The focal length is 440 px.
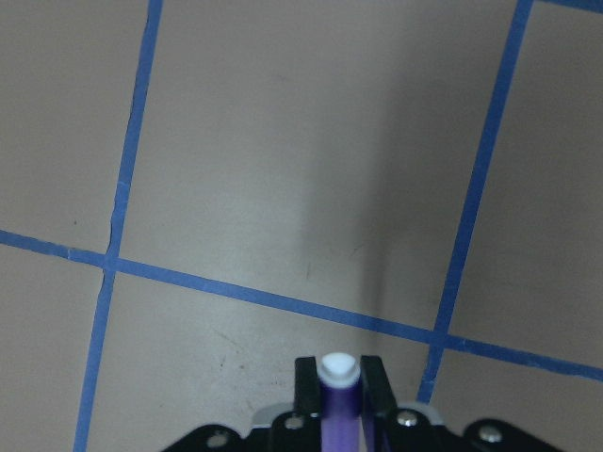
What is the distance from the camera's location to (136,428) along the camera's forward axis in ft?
1.089

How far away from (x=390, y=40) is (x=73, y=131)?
0.230 m

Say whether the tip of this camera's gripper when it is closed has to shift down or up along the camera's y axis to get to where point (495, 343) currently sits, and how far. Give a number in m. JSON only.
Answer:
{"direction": "down", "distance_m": 0.024}

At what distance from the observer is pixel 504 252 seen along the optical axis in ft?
0.987

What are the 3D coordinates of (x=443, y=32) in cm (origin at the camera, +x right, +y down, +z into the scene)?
(9.2, -12.9, 28.9)

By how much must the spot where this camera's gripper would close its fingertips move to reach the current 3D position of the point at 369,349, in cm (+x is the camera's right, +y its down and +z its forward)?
(3.5, 3.0, 15.4)

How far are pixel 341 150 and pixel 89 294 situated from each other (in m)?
0.212

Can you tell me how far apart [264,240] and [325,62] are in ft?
0.424

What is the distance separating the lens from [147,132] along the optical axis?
30.8 cm

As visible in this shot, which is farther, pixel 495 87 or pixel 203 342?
pixel 203 342

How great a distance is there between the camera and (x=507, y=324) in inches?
12.04

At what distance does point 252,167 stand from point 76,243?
0.466 ft

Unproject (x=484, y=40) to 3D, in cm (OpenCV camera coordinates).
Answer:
(11.9, -12.4, 28.8)

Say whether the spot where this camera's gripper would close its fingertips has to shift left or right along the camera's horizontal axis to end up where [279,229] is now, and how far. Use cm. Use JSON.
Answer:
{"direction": "left", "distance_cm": 3.0}

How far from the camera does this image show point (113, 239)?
1.043 feet

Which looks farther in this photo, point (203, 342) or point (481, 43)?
point (203, 342)

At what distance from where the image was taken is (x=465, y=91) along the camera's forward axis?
29.2 cm

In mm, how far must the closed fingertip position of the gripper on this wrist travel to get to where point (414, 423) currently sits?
51

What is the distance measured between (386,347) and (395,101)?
0.173 metres

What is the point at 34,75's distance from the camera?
310 millimetres

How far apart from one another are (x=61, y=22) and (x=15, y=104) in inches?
2.67

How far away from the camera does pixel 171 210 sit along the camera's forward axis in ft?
1.027

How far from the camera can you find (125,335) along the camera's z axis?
325 mm

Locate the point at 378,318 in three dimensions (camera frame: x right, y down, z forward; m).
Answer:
(0.053, 0.065, 0.311)
